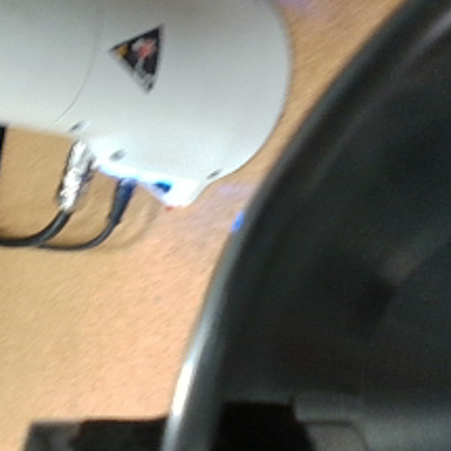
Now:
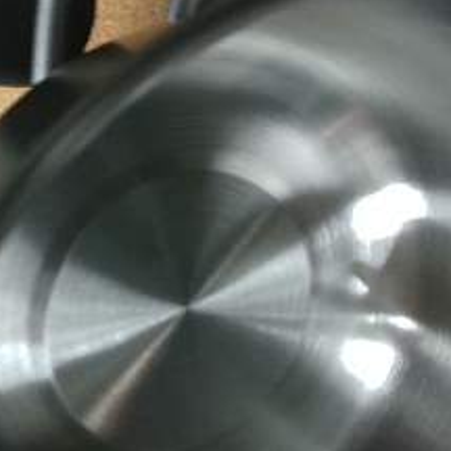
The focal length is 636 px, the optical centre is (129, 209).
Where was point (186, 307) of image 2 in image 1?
out of view
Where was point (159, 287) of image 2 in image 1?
out of view
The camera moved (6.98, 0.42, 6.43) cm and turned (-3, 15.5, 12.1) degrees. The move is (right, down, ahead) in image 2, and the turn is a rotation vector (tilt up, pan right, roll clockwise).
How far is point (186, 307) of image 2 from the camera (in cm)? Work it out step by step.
Same point in image 1: out of view, so can't triangulate
Depth ≈ 13.9 cm
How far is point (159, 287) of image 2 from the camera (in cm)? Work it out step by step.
Same point in image 1: out of view, so can't triangulate
Depth ≈ 13.6 cm
